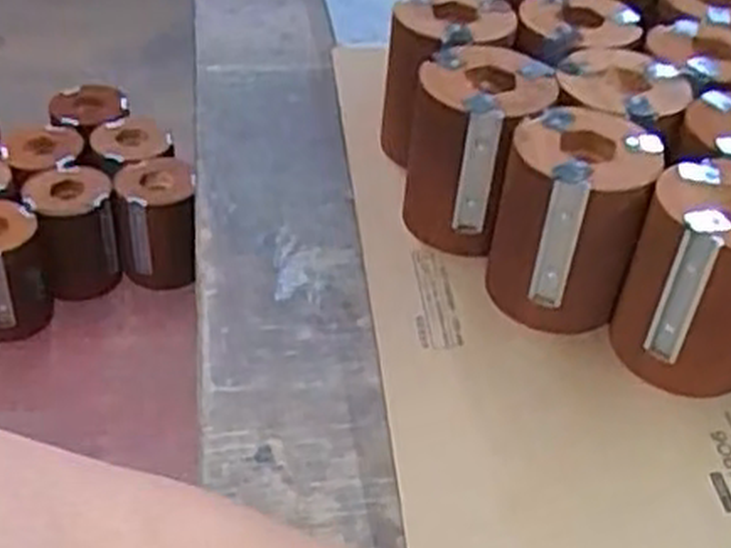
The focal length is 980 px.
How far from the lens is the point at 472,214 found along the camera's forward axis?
0.591m

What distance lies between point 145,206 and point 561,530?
0.541m

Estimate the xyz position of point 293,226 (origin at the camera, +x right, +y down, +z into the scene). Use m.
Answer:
(-0.047, -0.031, 0.642)

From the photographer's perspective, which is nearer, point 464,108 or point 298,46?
point 464,108

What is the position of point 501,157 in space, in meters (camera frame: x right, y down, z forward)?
(0.076, -0.065, 0.557)

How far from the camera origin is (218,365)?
1.788 ft

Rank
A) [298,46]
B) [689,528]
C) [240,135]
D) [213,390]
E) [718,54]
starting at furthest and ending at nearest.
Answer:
[298,46] > [240,135] > [718,54] > [213,390] > [689,528]

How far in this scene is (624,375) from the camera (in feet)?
1.746

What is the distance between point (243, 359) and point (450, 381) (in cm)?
11.6

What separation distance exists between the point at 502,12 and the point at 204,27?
0.291 m

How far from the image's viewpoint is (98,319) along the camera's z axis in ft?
3.008

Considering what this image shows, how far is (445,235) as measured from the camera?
1.997ft

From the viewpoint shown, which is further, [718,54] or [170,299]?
[170,299]

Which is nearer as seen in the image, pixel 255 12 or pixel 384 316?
pixel 384 316

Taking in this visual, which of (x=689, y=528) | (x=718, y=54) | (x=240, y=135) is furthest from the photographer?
(x=240, y=135)

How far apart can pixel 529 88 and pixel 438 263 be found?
0.116 metres

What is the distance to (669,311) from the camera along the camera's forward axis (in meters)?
0.508

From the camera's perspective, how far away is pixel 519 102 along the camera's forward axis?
22.11 inches

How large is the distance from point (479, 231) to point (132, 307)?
0.435 meters

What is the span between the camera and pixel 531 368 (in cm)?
53.7

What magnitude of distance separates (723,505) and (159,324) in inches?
23.04

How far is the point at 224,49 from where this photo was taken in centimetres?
81.7

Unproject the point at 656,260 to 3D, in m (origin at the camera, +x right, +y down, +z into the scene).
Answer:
(0.149, -0.007, 0.505)
